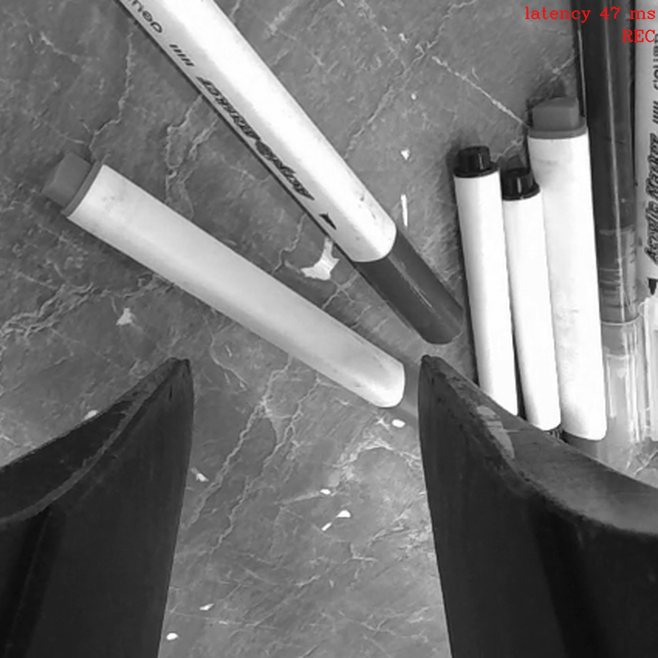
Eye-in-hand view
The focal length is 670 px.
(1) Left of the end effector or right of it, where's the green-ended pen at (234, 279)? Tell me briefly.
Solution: Left, judging by the image.
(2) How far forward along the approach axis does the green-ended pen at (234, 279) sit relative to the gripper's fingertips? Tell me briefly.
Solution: 1.2 cm or so.
